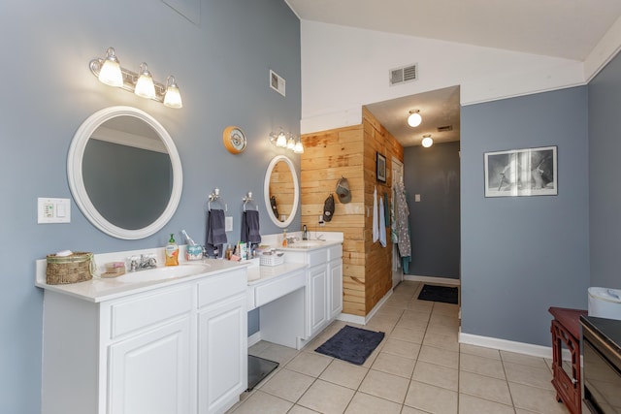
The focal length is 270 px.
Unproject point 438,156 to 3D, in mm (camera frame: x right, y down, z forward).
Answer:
(2265, -896, 4879)

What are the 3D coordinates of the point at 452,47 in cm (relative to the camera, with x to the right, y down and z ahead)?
(141, -157, 272)

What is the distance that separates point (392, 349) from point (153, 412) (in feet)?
6.51

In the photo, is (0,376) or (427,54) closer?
(0,376)

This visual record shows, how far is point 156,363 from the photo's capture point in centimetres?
132

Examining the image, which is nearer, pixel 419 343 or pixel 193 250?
pixel 193 250

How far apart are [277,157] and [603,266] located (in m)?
2.92

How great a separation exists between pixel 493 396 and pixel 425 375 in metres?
0.44

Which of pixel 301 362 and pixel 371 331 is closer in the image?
pixel 301 362

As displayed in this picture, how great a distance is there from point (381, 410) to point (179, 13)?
3124mm

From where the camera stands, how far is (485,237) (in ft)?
8.52

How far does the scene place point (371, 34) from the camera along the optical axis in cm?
312

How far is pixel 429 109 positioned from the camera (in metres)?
3.26

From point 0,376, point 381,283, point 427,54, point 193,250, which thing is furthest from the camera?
point 381,283

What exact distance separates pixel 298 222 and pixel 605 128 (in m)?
2.83

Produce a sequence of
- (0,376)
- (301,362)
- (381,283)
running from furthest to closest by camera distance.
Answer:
(381,283)
(301,362)
(0,376)

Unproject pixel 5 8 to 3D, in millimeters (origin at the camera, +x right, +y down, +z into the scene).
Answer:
(-1425, -929, 1283)

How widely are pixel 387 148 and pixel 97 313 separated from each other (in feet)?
12.6

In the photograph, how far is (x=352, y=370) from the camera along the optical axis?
2.22 metres

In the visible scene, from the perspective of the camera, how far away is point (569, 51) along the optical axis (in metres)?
2.21

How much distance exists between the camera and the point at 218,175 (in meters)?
2.34

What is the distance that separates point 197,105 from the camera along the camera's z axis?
2.18m

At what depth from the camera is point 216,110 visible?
2342mm
